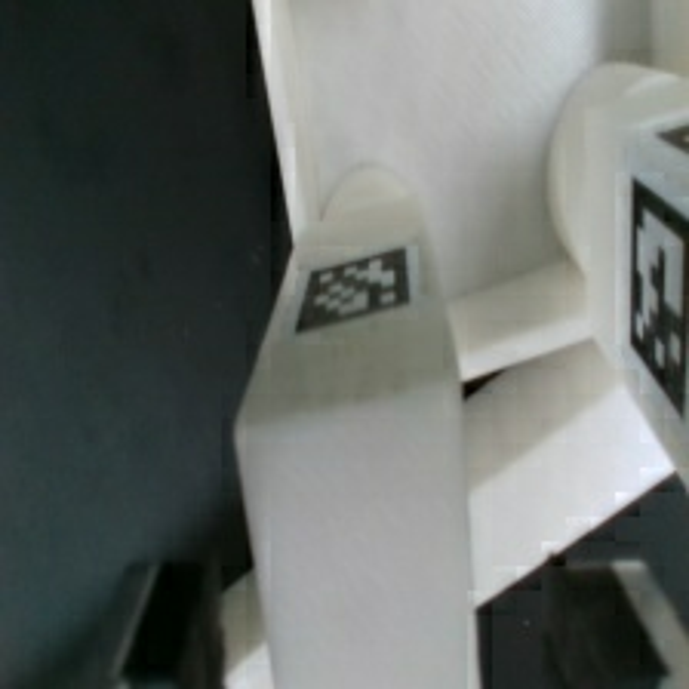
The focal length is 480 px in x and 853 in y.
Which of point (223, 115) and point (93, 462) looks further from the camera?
point (93, 462)

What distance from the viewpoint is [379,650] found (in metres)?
0.07

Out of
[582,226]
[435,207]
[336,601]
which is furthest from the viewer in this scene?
[435,207]

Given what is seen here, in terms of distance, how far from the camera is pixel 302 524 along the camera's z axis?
0.214 feet

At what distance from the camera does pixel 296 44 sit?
0.443 feet

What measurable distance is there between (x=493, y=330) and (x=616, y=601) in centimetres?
6.2

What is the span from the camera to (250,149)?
0.15 metres

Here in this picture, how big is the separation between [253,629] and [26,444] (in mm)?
91

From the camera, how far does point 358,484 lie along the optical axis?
0.208ft

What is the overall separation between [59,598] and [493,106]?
0.18 metres

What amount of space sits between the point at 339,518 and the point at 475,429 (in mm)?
84

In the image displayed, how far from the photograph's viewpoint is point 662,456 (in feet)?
0.42

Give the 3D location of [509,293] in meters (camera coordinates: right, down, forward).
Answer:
(0.046, -0.007, 0.141)

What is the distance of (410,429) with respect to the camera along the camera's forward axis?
0.202ft

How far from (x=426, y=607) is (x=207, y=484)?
0.391 feet

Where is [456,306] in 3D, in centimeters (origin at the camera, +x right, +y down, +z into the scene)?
(3.2, -0.5, 14.5)

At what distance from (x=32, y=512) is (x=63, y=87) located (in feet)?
0.29

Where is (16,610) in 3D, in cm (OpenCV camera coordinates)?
(-12.8, 5.9, 18.7)

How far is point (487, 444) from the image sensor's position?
0.444 feet

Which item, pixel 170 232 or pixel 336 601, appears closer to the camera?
pixel 336 601

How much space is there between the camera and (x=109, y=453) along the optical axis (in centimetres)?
17.0

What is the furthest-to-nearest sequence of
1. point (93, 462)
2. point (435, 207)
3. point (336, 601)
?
point (93, 462) → point (435, 207) → point (336, 601)

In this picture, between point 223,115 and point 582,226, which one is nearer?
point 582,226
